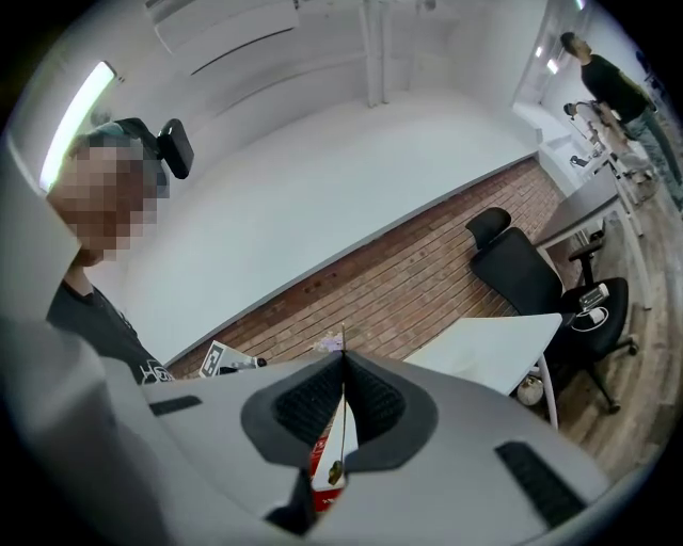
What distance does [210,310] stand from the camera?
35.04 inches

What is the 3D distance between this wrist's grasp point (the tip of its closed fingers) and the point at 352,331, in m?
0.832

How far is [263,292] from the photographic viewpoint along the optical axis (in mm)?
870

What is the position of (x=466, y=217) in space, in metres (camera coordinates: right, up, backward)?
(0.910, 0.406, -0.976)

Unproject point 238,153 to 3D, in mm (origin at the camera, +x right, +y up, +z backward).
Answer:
(-1137, 1307, -1341)

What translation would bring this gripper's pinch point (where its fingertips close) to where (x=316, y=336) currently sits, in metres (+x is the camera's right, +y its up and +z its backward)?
(-0.146, -0.324, -0.795)

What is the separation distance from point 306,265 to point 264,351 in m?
0.628

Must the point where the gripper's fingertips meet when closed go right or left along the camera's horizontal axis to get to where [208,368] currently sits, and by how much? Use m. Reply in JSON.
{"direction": "left", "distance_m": 0.207}

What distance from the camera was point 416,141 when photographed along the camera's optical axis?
1.054 m

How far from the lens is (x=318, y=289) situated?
3.205ft

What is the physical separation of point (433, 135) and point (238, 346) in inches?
90.68

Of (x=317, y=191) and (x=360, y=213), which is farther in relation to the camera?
(x=317, y=191)

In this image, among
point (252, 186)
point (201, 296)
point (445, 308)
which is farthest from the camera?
point (252, 186)

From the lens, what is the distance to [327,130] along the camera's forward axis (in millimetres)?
1227

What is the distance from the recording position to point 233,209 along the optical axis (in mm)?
1092

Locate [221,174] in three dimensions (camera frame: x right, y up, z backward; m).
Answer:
(-1.250, 1.013, -1.280)

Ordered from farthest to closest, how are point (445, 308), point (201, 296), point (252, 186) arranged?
point (252, 186)
point (201, 296)
point (445, 308)

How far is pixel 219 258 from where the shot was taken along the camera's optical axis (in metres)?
0.982

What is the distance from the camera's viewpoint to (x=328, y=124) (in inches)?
49.78

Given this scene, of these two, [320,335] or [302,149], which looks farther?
[302,149]

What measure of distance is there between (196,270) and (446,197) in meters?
1.920

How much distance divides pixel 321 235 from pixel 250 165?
3.711ft

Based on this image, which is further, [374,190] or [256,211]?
[256,211]

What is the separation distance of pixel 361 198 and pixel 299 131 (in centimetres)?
115.5

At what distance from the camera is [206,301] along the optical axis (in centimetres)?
91.3

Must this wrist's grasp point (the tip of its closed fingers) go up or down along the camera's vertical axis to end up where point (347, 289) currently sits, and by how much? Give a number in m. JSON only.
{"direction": "down", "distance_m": 0.050}

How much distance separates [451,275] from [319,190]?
3.334ft
